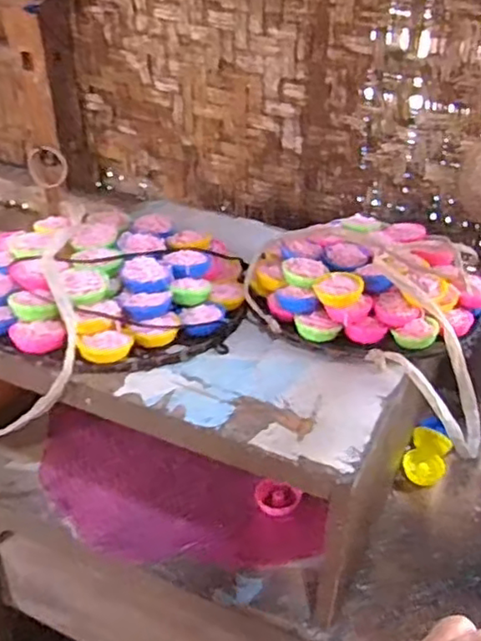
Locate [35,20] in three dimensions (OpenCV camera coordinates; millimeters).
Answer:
(-391, -589, 1276)

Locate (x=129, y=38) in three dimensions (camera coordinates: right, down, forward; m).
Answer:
(-0.218, -0.577, 1.306)

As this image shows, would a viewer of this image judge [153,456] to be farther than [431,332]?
Yes

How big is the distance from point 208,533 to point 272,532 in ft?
0.283

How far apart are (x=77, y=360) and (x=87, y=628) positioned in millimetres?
508

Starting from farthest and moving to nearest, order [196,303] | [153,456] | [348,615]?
1. [153,456]
2. [196,303]
3. [348,615]

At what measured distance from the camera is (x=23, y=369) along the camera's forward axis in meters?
0.764

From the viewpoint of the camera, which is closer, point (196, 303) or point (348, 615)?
point (348, 615)

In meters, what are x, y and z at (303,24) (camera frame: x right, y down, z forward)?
(0.116, -0.533, 1.103)

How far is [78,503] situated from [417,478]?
1.565ft

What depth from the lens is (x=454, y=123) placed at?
1.055 meters

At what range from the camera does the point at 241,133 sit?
4.216 ft

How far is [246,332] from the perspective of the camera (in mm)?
845

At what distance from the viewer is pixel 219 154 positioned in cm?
133.6

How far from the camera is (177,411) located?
2.273 ft

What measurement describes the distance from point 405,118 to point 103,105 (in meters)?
0.684

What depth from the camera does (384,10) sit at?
1024 mm

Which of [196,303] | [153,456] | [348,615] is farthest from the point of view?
[153,456]

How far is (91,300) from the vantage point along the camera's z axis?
2.522 feet

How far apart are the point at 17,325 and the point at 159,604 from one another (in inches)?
15.76

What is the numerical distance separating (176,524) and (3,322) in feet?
1.131

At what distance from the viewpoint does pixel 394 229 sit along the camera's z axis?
940 mm

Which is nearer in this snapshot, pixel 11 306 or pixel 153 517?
pixel 11 306
